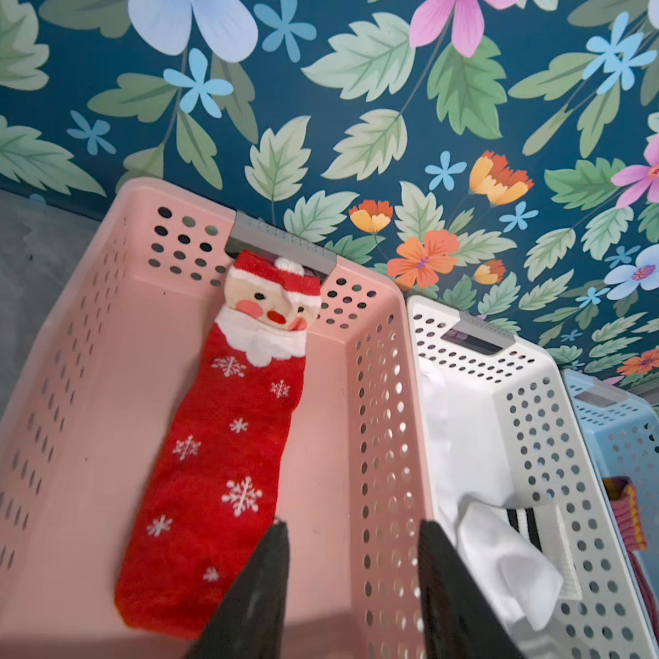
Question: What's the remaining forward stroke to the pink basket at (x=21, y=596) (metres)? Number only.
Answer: 0.041

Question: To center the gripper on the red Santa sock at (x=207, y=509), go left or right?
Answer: left

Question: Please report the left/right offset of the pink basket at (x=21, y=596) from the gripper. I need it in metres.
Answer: left by 0.162

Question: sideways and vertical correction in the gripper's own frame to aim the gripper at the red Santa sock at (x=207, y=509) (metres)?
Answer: left by 0.092, then down by 0.103

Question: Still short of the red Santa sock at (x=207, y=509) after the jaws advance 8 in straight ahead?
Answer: No

